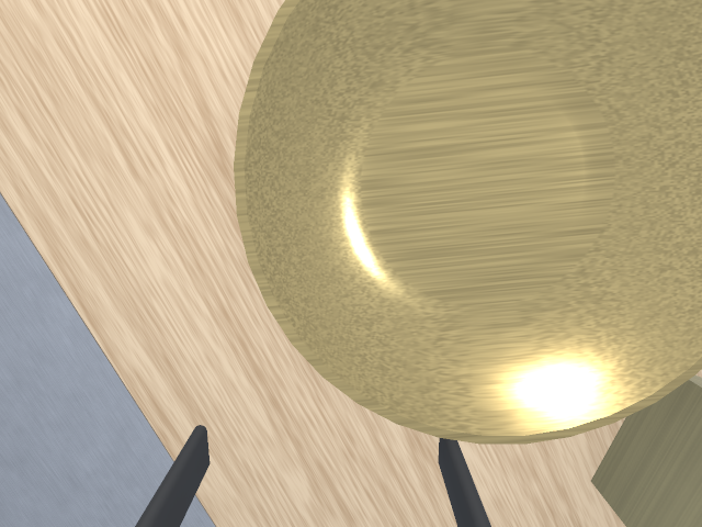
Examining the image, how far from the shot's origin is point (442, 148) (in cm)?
14.6

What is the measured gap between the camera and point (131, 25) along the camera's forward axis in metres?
0.143

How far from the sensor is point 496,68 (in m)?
0.140

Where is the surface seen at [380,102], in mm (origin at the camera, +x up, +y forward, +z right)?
(54, 141, 10)

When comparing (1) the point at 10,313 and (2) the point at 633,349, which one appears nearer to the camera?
(2) the point at 633,349

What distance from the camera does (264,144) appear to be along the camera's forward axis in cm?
12.3

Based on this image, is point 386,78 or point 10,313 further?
point 10,313

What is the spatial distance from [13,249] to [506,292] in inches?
36.16

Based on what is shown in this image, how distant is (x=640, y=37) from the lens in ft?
0.422

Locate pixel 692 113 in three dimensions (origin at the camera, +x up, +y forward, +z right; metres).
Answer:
(0.047, 0.131, 0.106)

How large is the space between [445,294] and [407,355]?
27 millimetres

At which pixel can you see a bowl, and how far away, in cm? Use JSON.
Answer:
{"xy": [480, 205], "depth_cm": 14.9}

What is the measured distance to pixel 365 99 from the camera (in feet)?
0.457

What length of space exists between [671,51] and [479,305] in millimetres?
98

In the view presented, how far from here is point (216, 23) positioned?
14.3 centimetres

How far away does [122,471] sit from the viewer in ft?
2.822

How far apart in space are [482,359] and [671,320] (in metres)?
0.061

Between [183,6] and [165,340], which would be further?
[165,340]
